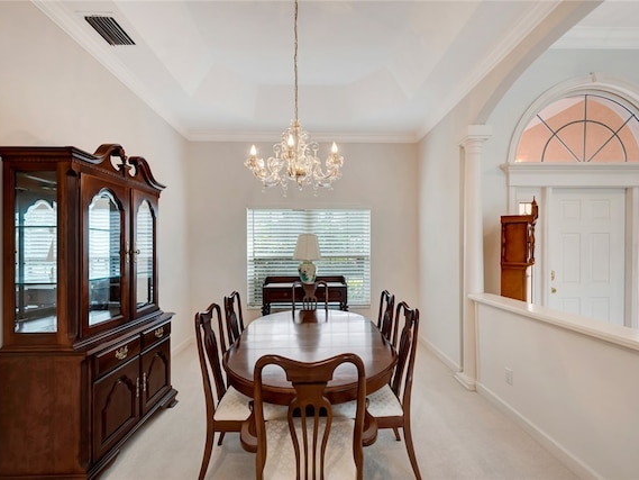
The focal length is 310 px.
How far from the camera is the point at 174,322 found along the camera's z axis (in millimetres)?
4065

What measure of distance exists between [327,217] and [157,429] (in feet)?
11.0

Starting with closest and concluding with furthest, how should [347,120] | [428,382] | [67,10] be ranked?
[67,10] < [428,382] < [347,120]

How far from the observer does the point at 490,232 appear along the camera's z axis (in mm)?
3406

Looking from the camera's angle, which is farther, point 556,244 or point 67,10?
point 556,244

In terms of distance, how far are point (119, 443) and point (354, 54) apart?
3.99 meters

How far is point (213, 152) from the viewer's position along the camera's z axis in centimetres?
467

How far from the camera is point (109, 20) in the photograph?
230 centimetres

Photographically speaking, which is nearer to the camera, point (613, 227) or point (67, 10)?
point (67, 10)

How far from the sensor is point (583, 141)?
3510mm

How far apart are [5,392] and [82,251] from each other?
2.85 feet

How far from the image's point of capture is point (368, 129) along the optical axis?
4.58 meters

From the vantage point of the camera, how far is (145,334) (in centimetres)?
241

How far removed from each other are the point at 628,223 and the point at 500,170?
1550mm

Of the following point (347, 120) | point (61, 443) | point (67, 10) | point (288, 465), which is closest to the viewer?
point (288, 465)

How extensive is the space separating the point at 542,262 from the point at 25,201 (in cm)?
449

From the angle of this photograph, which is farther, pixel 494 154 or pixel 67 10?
pixel 494 154

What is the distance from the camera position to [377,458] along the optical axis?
2070 mm

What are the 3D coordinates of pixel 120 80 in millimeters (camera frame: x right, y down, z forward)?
(-1877, -1505, 2907)

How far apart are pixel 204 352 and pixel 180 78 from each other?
9.24ft

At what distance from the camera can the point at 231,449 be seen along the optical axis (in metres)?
2.16

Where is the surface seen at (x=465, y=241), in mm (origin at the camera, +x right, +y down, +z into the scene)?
(1520, 11, 3261)

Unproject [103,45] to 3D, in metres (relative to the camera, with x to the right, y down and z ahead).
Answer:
(-1.79, -1.61, 2.55)
